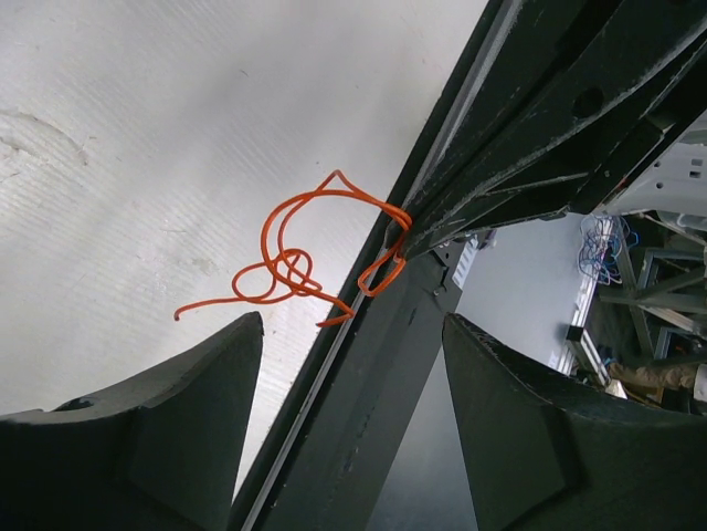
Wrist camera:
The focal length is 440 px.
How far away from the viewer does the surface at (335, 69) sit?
0.343 meters

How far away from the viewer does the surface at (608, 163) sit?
0.164 meters

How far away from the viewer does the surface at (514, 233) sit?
0.596 meters

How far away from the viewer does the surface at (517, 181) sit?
0.165 meters

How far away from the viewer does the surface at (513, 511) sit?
0.083 meters

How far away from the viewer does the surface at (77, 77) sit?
0.220 meters

